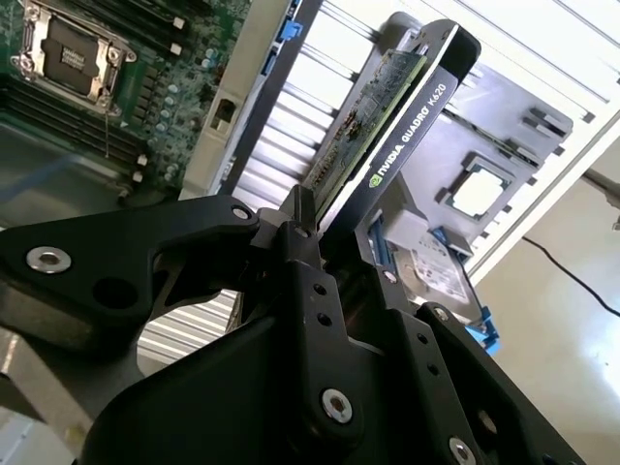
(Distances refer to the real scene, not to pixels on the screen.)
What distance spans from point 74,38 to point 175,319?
0.356m

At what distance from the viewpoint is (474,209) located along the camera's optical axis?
42.0 cm

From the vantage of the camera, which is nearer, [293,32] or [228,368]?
[228,368]

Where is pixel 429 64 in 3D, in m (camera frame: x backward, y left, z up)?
(-0.114, -0.036, 0.050)

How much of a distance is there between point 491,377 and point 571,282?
181.2cm

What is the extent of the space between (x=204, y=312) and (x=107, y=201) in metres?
0.226

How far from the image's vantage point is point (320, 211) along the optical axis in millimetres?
134

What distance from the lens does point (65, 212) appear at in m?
0.318

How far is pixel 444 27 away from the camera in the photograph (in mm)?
116

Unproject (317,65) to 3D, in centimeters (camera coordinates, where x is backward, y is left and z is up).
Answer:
(-36.7, -0.8, 16.0)

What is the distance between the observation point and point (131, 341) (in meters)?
0.067

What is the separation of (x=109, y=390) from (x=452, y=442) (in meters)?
0.058

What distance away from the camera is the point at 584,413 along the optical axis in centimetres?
200.6

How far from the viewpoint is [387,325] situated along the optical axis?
0.314 ft

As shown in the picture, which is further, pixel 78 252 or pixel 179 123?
pixel 179 123

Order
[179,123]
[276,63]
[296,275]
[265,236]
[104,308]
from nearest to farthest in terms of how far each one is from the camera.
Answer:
[104,308]
[296,275]
[265,236]
[276,63]
[179,123]

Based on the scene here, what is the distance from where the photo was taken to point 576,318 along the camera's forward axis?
1668 millimetres

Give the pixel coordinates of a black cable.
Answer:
(572,275)
